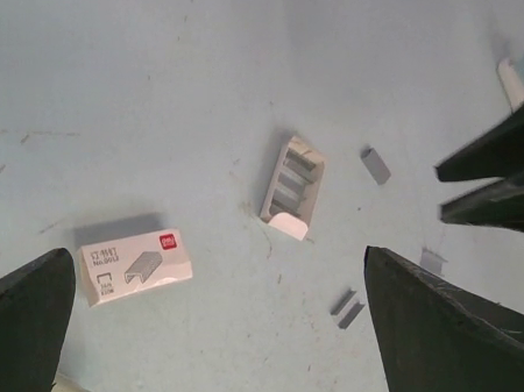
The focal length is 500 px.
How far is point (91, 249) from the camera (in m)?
0.251
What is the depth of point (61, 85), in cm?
27.1
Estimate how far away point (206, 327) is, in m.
0.296
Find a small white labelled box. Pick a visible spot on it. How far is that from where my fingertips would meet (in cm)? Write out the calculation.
Where the fingertips would meet: at (218, 260), depth ≈ 14.9 cm
Small white labelled box: at (136, 263), depth ≈ 25.7 cm
Ahead = object depth - fingertip depth = 25.7 - 14.9 = 10.8 cm
Right of the fingertips ≈ -4.3 cm
Down from the fingertips ≈ 1.5 cm
Distance = √(ahead² + right² + down²) = √(10.8² + (-4.3)² + 1.5²) = 11.7 cm
